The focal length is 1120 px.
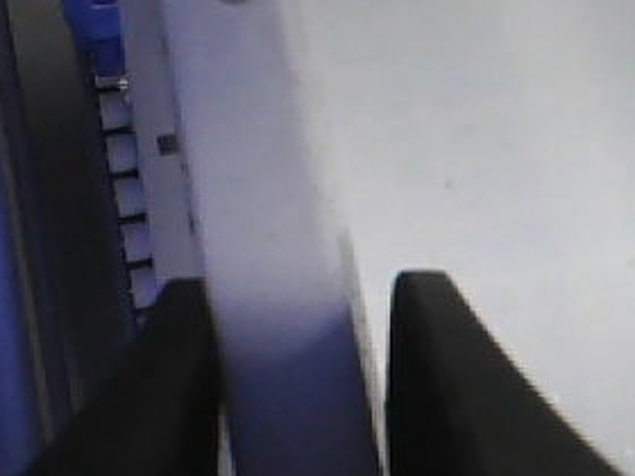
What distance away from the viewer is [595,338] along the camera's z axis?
0.327m

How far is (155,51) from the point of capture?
0.112 m

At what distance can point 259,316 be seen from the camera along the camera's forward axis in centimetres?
11.0

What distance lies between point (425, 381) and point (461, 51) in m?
0.252

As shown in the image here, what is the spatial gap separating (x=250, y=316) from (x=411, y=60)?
0.782 ft

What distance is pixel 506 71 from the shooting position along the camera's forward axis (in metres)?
0.337

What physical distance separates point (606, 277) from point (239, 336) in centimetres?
23.9

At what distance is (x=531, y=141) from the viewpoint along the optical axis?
1.090ft

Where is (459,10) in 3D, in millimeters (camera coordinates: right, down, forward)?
(44, -70, 340)

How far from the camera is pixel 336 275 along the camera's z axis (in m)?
0.111

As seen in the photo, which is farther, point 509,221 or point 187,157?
point 509,221

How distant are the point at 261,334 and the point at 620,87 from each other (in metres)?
0.255

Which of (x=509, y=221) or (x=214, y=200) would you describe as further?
(x=509, y=221)

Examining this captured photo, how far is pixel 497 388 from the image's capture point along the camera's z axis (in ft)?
0.311

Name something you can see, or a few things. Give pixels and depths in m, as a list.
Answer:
- white wall (225, 35): 0.110 m

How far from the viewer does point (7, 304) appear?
0.316 meters

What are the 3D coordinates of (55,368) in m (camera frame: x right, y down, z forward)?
(-0.073, 0.036, 0.320)
